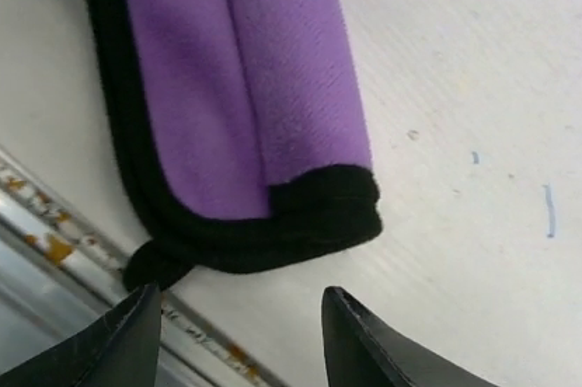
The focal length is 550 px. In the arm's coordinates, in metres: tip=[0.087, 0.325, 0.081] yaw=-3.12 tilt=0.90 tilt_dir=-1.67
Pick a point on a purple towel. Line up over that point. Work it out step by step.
Purple towel: pixel (241, 58)
Where the gripper would land: (214, 282)
Offset right in the image ≈ 0.007 m
Offset up in the image ≈ 0.081 m
Image right, in the arm's axes = (cos(yaw), sin(yaw)) = (cos(-3.12), sin(-3.12)) = (-1.000, -0.022)
Image up, in the arm's axes = (-sin(yaw), cos(yaw)) = (0.022, -1.000)
Move = offset right · image right + offset up · image up = 0.007 · (-1.000, -0.022) + 0.081 · (0.022, -1.000) = (-0.005, -0.081) m
New position = tip + move = (0.087, 0.325) + (-0.005, -0.081) = (0.082, 0.244) m
Distance to move = √((-0.005)² + (-0.081)²) = 0.081 m
Lined up before the move (within 0.02 m)? 0.081 ≥ 0.02, so no
